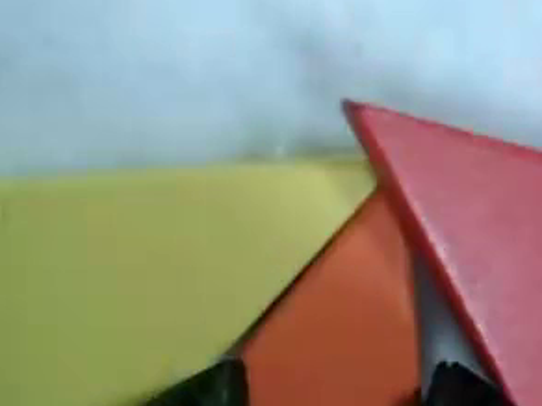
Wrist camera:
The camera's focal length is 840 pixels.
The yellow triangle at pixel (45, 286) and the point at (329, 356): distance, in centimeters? About 4.2 cm, straight-line.
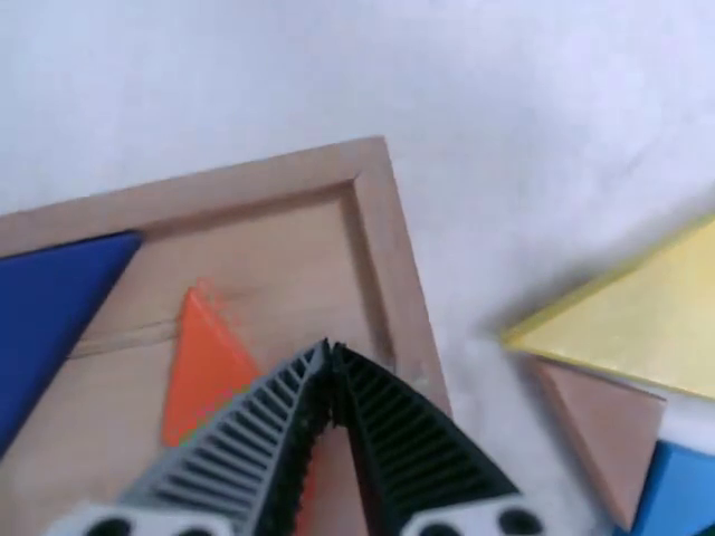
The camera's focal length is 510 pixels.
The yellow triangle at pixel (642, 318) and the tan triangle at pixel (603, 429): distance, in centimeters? About 2.9 cm, straight-line.
